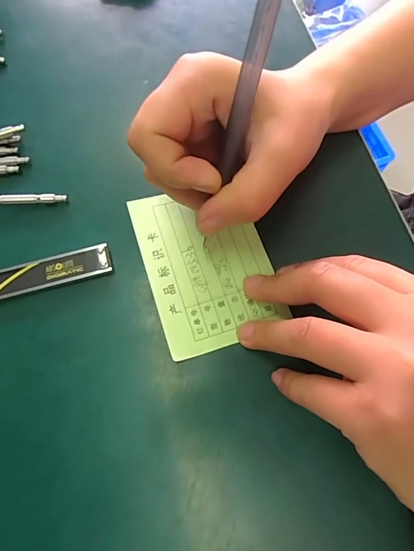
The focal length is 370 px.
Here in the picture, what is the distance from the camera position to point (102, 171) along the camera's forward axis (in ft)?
0.766

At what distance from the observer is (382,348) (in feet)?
0.439

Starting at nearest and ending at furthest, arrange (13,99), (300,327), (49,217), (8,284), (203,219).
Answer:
(300,327) → (203,219) → (8,284) → (49,217) → (13,99)

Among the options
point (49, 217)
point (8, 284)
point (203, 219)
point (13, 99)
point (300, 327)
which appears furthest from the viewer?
point (13, 99)

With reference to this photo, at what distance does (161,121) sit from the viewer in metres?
0.156

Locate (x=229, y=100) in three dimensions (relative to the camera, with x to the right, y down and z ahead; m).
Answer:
(0.010, -0.076, 0.162)

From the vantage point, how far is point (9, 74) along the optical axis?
0.257 m

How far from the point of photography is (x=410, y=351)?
5.03 inches

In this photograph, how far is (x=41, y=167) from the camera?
23.0 centimetres

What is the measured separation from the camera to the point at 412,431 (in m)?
0.121

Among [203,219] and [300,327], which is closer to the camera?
[300,327]

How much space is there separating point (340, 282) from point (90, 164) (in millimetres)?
170

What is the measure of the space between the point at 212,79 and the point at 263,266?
0.316 ft

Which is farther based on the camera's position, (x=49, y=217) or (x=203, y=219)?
(x=49, y=217)

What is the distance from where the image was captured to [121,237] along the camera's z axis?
0.210m

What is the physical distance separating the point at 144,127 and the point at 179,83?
0.076ft

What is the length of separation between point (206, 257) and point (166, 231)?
27 millimetres

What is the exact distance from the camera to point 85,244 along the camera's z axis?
210 mm

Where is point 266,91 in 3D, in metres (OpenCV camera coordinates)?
(0.026, -0.082, 0.167)

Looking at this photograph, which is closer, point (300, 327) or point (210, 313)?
point (300, 327)

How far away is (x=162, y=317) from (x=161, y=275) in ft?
0.078

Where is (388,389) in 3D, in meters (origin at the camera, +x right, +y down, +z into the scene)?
(0.062, 0.039, 0.126)

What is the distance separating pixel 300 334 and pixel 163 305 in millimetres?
78
